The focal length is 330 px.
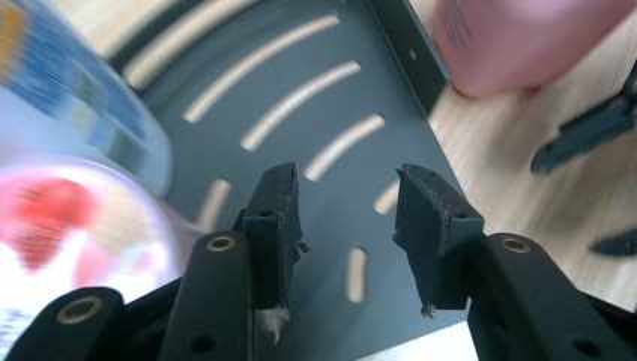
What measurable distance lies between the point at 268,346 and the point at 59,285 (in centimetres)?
8.8

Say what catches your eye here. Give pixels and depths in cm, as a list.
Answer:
- slotted tray (301, 128): 18.6 cm

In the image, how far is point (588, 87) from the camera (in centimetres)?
19.2

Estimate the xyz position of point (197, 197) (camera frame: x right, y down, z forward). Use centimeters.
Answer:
(-6.4, 0.9, 17.3)

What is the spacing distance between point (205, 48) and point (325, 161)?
0.353 ft

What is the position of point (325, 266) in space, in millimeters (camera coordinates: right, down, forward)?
(3, 42, 159)

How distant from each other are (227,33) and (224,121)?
0.063 meters

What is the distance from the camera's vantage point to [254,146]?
183 millimetres

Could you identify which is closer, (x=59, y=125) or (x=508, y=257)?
(x=508, y=257)

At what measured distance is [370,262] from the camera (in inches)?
6.27

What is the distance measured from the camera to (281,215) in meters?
0.075

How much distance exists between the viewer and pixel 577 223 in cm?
16.4

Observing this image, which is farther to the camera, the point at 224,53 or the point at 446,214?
the point at 224,53

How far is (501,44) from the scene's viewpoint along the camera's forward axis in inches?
5.81

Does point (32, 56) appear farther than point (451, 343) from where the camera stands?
No

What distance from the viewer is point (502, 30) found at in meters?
0.142

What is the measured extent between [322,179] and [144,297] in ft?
0.389

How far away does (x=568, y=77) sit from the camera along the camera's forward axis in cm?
19.5
